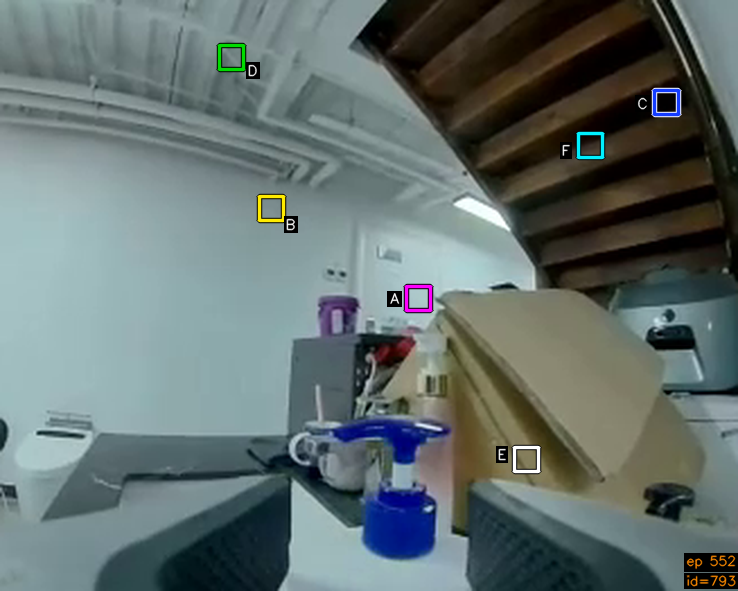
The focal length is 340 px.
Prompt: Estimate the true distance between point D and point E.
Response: About 2.45 m.

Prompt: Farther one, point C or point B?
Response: Point B.

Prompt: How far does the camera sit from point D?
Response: About 1.81 m.

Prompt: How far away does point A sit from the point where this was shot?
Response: About 3.19 m.

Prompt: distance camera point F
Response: About 1.50 m.

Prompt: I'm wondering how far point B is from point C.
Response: About 2.59 m.

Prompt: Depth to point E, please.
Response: About 0.31 m.

